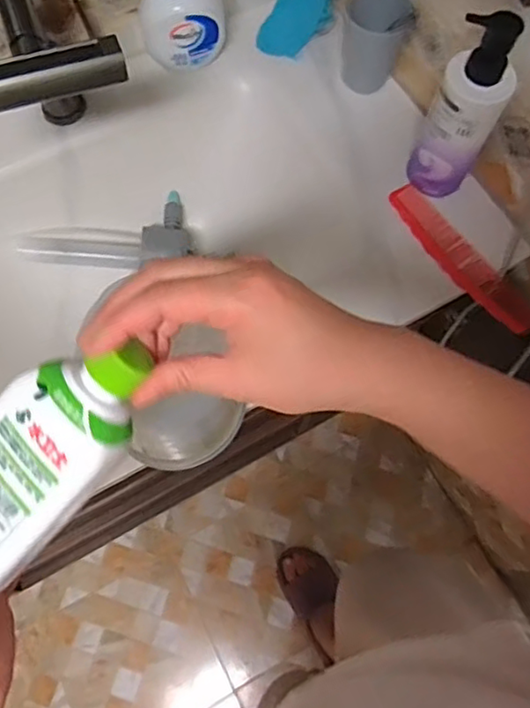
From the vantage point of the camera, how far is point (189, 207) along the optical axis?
824 mm

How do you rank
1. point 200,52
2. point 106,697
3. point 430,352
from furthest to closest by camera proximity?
point 106,697 → point 200,52 → point 430,352

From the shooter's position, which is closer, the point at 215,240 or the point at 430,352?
the point at 430,352

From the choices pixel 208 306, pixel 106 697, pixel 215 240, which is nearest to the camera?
pixel 208 306

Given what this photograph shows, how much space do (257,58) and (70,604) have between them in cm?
114.5

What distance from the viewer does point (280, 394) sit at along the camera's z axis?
11.74 inches

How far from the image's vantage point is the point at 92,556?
4.429 ft

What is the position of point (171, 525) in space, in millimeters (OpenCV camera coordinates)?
(-206, 366, 1372)

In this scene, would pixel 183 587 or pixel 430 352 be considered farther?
pixel 183 587

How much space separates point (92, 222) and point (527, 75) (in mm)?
538

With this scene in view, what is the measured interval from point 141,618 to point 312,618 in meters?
0.356

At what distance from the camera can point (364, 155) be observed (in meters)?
0.716

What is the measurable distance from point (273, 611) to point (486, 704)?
1.056m

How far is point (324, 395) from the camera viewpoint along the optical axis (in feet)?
0.988

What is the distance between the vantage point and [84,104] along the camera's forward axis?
2.399 ft

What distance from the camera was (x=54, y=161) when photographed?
746 millimetres

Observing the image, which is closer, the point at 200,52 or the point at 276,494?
the point at 200,52

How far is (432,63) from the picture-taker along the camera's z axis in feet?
2.222

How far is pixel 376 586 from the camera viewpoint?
2.210 ft

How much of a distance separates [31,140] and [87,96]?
3.57 inches

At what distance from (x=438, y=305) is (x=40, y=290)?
47.5 centimetres

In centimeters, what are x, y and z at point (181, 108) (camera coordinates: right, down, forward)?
(-11.0, -32.5, 76.9)

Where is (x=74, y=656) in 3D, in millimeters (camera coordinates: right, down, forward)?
(-390, 606, 1305)
